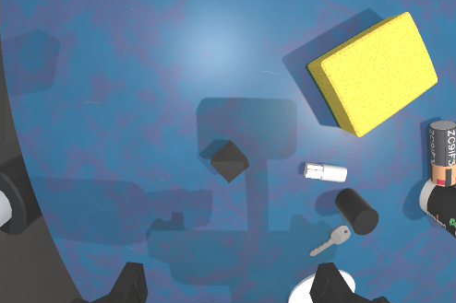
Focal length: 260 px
Input: Horizontal and vertical move so the jaws point at the plug at column 325, row 172 in millimetres?
Output: Right by 88 millimeters, then up by 24 millimeters.
Input: How far apart are the jaw tips and the sponge at column 374, row 74 in millimetres?
Output: 172 millimeters.
Input: how much do we translate the arm in the plane normal to the approach direction to target the battery
I need it in millimetres.
Output: Right by 215 millimeters, then up by 55 millimeters.
